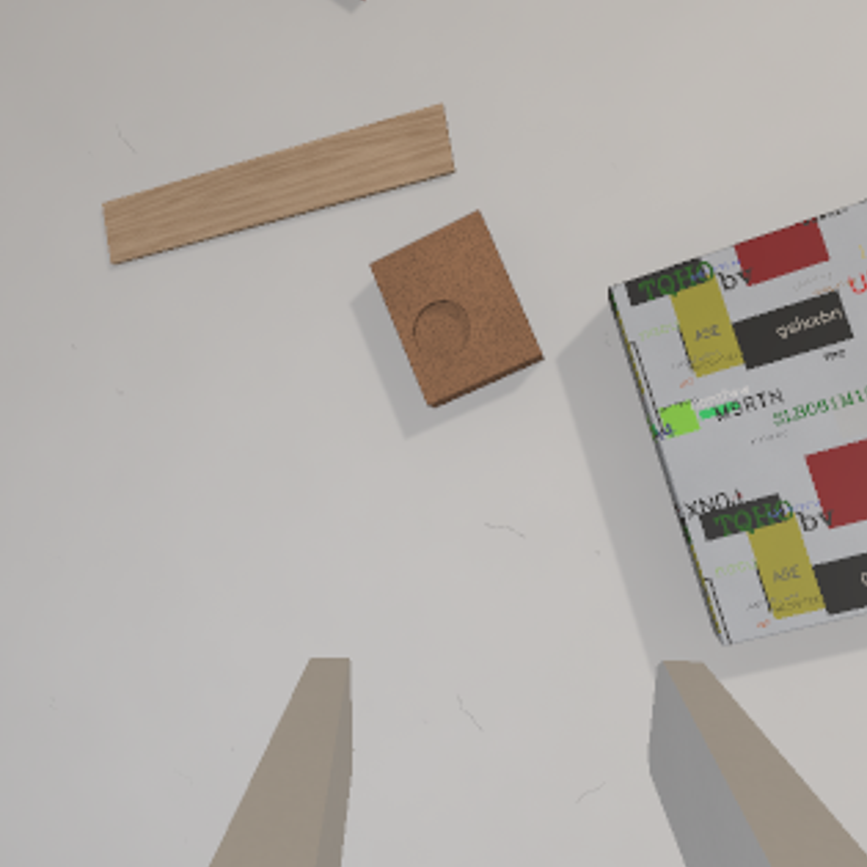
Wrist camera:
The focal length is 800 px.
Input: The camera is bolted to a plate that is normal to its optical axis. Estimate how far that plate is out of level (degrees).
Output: 12°
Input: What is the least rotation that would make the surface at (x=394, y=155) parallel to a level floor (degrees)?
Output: 0°
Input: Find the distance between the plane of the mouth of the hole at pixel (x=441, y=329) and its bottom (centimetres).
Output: 0.5 centimeters
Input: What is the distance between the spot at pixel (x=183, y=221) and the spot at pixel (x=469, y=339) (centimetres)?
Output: 17.1 centimeters
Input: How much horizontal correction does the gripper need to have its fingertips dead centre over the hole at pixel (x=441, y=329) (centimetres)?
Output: 11.2 centimeters
